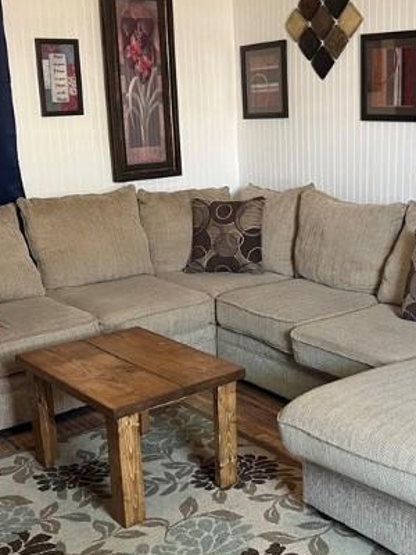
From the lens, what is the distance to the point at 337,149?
14.9 ft

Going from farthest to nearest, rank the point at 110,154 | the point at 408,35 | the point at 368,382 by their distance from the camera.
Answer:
the point at 110,154
the point at 408,35
the point at 368,382

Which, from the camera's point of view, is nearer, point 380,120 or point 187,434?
point 187,434

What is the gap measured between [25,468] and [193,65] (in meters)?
2.78

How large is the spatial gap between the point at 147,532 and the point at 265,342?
1239 millimetres

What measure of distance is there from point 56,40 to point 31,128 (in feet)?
1.62

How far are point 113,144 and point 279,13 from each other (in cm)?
125

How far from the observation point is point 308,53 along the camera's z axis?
4.61m

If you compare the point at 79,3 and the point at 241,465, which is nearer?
the point at 241,465

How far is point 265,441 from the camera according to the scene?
3417mm

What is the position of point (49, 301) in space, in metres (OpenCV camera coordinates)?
(-0.77, 0.12, 3.99)

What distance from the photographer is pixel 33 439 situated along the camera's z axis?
3.44 m

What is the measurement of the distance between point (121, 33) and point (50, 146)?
0.77 metres

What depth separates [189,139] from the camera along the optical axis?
5.08 meters

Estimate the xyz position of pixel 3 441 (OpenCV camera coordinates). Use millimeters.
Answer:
(-890, 720, 3566)

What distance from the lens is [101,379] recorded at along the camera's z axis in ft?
9.63

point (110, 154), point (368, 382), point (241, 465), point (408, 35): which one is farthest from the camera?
point (110, 154)

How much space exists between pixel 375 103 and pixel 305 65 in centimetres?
60

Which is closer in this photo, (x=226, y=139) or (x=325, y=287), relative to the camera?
(x=325, y=287)

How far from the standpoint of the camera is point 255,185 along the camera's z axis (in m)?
5.17

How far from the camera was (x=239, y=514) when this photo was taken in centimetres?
284

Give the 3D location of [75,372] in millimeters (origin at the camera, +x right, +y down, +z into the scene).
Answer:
(-489, 354, 3020)

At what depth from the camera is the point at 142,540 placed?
8.87 ft
